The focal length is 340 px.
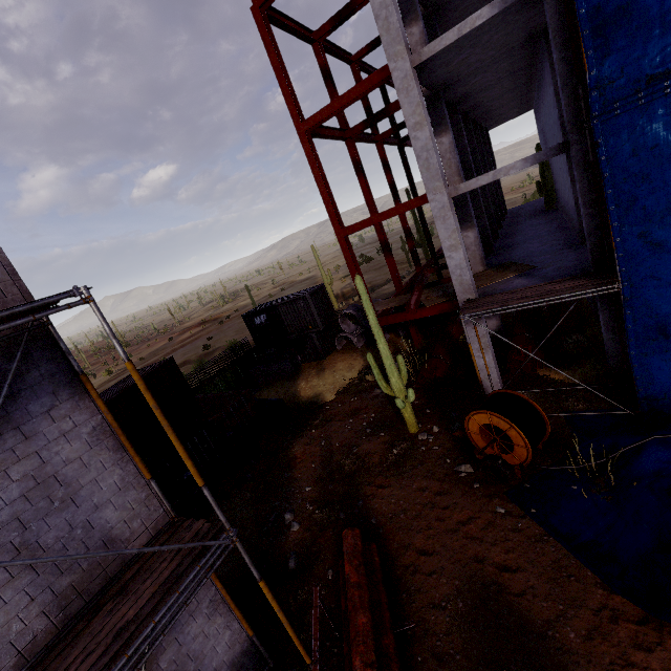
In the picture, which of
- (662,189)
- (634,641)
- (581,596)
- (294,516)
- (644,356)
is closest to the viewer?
(634,641)

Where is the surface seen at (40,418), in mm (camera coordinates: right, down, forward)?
(-4264, 1204, 4848)

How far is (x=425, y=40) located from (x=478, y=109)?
9770 millimetres

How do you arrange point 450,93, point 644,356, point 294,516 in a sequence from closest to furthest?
point 644,356, point 294,516, point 450,93

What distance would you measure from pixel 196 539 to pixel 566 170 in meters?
17.0

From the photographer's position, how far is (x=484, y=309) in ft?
34.3

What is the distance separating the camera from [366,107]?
60.0 feet

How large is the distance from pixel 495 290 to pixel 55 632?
13.8 meters

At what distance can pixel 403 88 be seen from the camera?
10344 mm

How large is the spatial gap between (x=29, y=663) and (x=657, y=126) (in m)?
13.9

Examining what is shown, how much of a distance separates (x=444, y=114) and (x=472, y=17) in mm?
4318

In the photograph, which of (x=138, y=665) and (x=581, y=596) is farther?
(x=581, y=596)

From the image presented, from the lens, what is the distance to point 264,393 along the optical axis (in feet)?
72.4

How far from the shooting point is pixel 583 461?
886 cm

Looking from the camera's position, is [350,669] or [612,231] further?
[612,231]

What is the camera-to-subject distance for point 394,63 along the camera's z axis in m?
10.2

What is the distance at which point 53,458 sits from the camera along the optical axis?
4.89 m

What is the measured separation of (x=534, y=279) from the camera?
12.0 metres

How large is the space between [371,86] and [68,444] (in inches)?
487

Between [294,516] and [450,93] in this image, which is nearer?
[294,516]

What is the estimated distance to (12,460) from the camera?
454 cm

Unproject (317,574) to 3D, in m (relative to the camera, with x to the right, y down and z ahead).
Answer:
(-0.48, 6.29, 8.84)

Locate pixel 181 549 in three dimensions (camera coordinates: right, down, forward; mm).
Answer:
(-2337, 3263, 5105)
